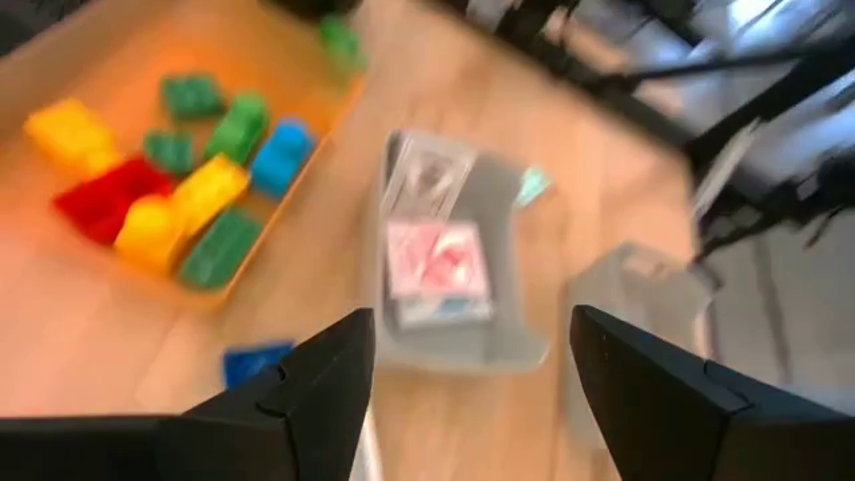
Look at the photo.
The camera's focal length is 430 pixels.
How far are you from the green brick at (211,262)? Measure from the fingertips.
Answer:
approximately 10.2 inches
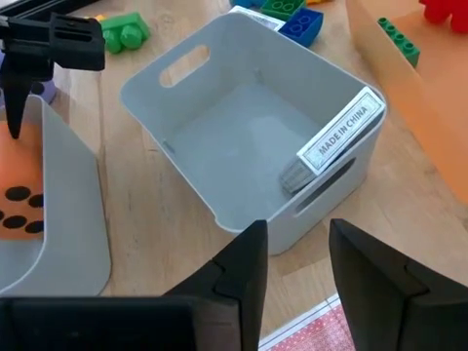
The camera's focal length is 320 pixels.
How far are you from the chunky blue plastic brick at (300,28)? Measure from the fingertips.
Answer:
approximately 12.1 inches
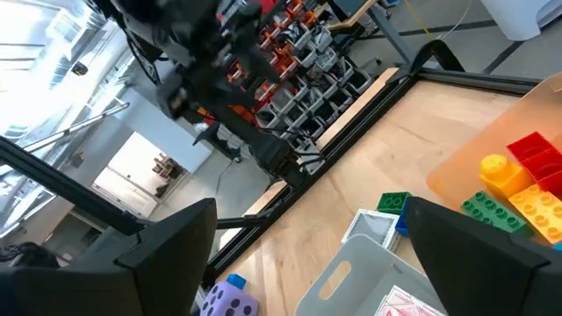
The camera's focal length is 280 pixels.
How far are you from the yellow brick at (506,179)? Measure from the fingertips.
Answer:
approximately 11.7 inches
